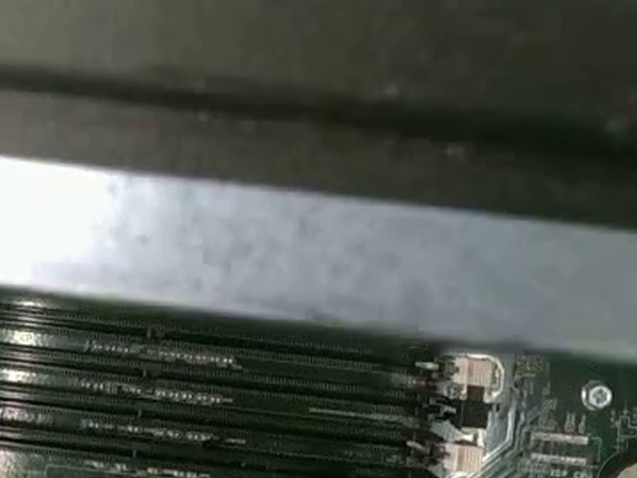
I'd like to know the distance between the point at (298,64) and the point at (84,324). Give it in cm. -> Roughly 15.4 centimetres in a straight line.
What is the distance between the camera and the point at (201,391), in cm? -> Its depth is about 17.7 centimetres.
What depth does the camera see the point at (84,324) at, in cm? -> About 17.5 centimetres from the camera.
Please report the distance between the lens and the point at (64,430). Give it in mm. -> About 171 millimetres.
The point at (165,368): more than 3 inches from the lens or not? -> Yes.
